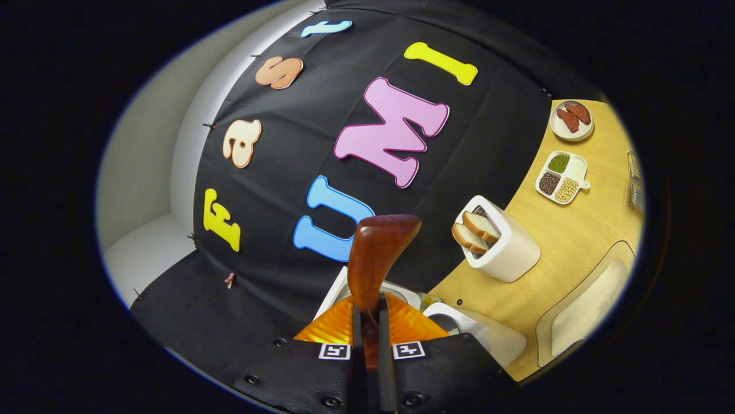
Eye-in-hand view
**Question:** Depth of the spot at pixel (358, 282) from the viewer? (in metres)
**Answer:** ~0.094 m

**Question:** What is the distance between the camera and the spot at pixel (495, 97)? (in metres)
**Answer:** ~0.427 m

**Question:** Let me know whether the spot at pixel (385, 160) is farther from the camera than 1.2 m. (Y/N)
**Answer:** N

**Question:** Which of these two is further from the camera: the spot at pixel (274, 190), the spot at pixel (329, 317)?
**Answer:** the spot at pixel (274, 190)

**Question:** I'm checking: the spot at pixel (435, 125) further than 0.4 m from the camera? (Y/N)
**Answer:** Y

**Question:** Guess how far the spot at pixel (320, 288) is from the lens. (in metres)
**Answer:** ~0.766 m

